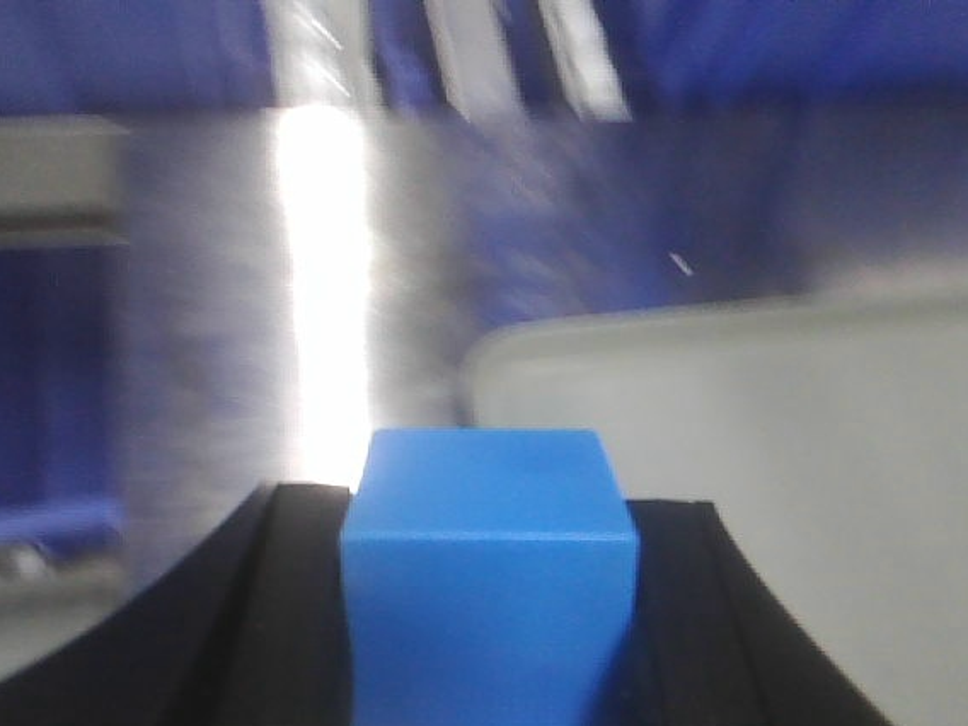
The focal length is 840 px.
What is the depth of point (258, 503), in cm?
10.4
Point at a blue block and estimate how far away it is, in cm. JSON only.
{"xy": [489, 544], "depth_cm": 8.9}
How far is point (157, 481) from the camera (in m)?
0.300
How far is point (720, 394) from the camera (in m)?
0.349
